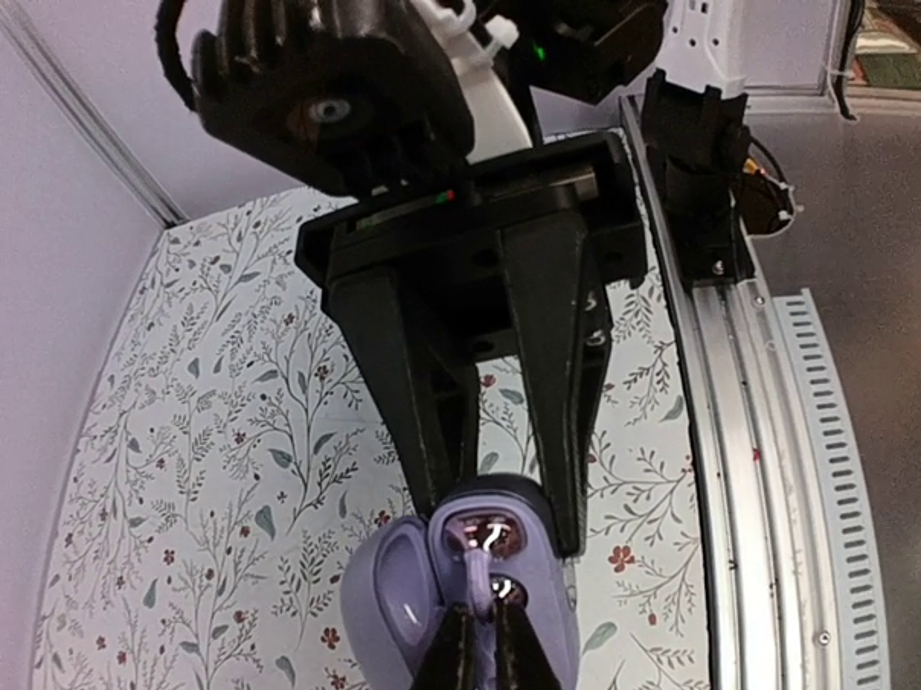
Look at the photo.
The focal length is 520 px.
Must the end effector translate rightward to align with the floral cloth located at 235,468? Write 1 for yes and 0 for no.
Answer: 0
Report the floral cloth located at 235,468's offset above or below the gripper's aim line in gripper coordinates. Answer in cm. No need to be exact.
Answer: down: 20 cm
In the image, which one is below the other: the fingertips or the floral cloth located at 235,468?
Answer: the fingertips
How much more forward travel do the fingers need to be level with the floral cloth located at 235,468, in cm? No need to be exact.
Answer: 30 cm
